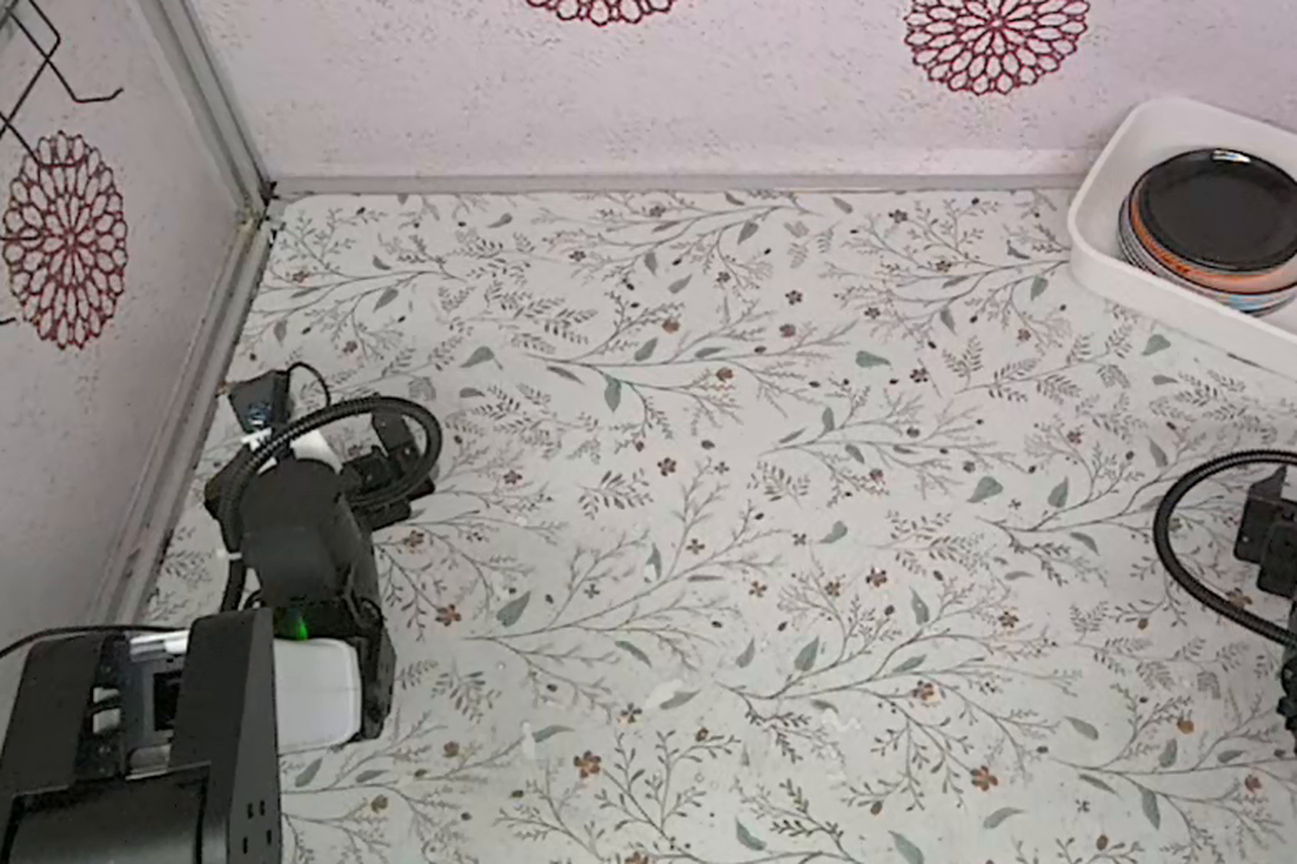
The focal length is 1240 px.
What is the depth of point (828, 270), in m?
1.180
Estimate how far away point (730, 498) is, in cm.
101.9
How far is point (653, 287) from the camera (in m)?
1.161
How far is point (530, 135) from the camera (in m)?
1.248
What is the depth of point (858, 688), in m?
0.914
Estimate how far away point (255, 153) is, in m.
1.247
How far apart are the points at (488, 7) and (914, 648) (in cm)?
67.5
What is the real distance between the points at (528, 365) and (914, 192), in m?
0.423
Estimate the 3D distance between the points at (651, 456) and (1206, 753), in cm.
48.2
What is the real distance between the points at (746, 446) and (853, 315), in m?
0.171
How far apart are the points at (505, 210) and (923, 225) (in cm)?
41.3
